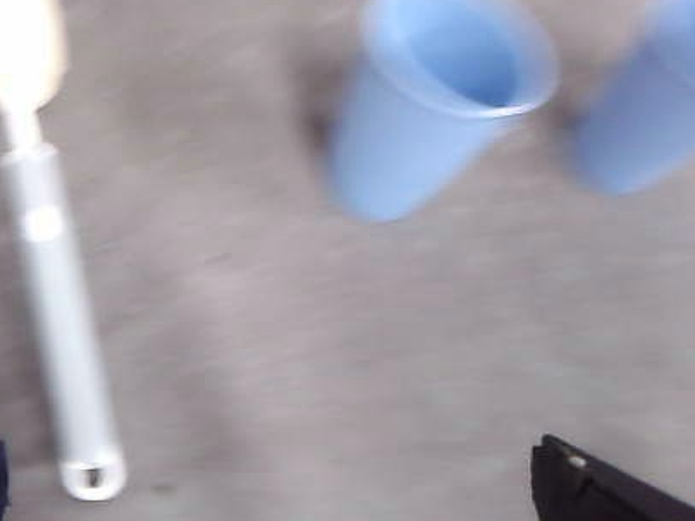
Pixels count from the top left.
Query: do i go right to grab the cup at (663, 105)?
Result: yes
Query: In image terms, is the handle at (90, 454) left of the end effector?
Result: yes
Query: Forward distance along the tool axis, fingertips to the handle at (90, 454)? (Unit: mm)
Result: 168
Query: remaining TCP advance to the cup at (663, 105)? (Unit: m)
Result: 0.321
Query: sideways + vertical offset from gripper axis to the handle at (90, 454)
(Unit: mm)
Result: 75 left, then 98 down
